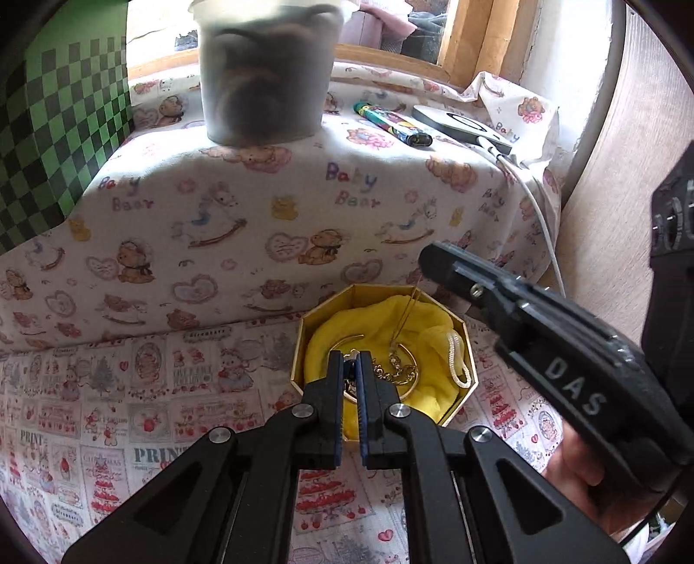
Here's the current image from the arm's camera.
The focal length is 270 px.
Input: Estimate depth: point 502,394. In mm, please. Number only.
Output: 210
Input: Work out how far point 305,309 is from point 502,394. In mm, please. Number only.
Output: 205
Input: Say how far point 461,396 is from point 323,513. In mm, please. Number only.
Output: 119
Input: Which one is closer up, point 305,309 or point 323,513?
Output: point 323,513
Input: Estimate the distance between the camera and point 461,396. In mm, please. Number only.
Output: 152
Input: If you stretched a string from point 495,444 straight to point 239,91, how long would it be, in mm? Number only.
Output: 178
Input: What distance is point 239,91 from the camera at, in mm? Number only.
Output: 99
Input: I'd like the distance from the camera to point 495,444. In mm, please. Number only.
Output: 57
